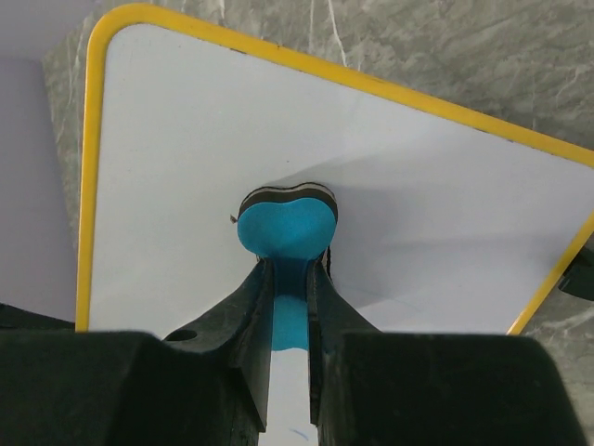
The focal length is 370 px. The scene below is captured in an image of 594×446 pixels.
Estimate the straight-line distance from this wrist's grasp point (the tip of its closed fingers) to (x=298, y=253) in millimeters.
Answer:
17

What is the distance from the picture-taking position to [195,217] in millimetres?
149

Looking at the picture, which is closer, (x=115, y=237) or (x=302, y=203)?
(x=302, y=203)

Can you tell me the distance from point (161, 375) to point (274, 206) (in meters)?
0.090

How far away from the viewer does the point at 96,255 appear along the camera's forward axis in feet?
0.514

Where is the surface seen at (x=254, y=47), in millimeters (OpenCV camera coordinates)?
(-16, -57, 120)

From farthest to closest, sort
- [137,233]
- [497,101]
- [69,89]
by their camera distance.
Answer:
1. [69,89]
2. [497,101]
3. [137,233]

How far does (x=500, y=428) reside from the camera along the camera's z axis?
0.097 feet

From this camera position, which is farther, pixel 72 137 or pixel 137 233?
pixel 72 137

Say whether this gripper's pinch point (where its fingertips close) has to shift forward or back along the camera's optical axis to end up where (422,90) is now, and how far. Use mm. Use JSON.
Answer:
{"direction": "forward", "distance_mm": 63}

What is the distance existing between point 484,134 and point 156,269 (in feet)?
0.477

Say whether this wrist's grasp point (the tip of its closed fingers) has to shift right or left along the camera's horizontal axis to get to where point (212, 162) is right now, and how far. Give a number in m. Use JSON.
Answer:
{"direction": "left", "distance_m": 0.030}

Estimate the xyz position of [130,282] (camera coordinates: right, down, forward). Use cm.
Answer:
(-7.9, 2.8, 16.4)

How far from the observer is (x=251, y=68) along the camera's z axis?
0.123 metres

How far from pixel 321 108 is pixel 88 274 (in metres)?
0.124

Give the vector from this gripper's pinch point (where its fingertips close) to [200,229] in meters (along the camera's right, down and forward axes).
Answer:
(-0.038, -0.015, 0.003)

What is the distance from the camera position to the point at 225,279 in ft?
0.538

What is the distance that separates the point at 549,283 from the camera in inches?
6.59

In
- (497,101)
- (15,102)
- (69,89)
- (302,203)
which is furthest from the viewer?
(15,102)

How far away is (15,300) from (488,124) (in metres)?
0.707

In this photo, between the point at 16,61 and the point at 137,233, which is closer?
the point at 137,233

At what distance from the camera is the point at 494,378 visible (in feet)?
0.105

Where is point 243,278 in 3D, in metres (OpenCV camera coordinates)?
(-0.027, 0.026, 0.164)

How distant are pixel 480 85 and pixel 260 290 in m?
0.166

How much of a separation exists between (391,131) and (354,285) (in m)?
0.071

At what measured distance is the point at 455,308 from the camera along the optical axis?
6.86 inches

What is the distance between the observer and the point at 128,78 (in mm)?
122
